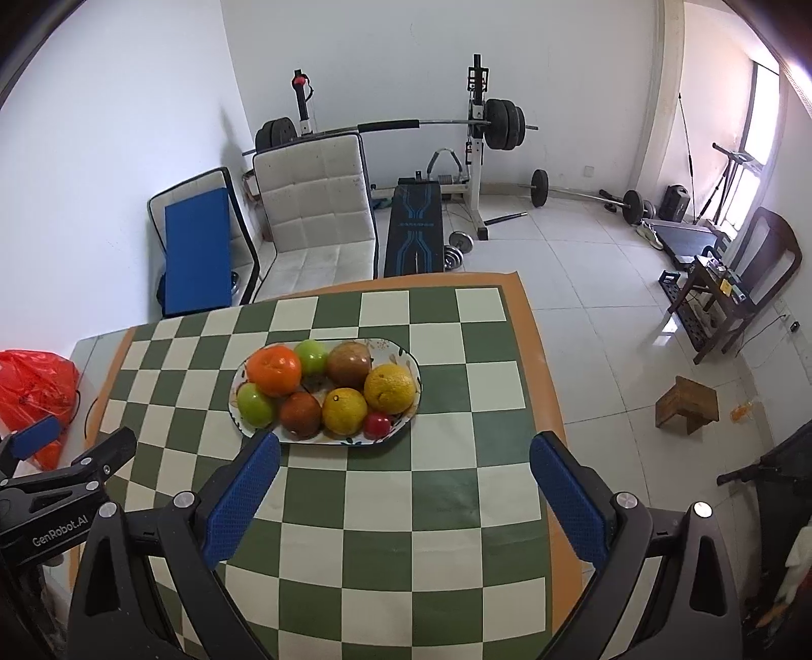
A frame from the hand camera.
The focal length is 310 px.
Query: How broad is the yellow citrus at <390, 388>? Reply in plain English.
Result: The span of the yellow citrus at <390, 388> from edge to edge is 2.3 inches.
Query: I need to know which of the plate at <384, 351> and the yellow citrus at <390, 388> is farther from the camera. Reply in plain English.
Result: Of the plate at <384, 351> and the yellow citrus at <390, 388>, the one with the larger depth is the plate.
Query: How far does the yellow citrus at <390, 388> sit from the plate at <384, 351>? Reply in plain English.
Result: The Euclidean distance from the plate at <384, 351> to the yellow citrus at <390, 388> measures 3.7 inches.
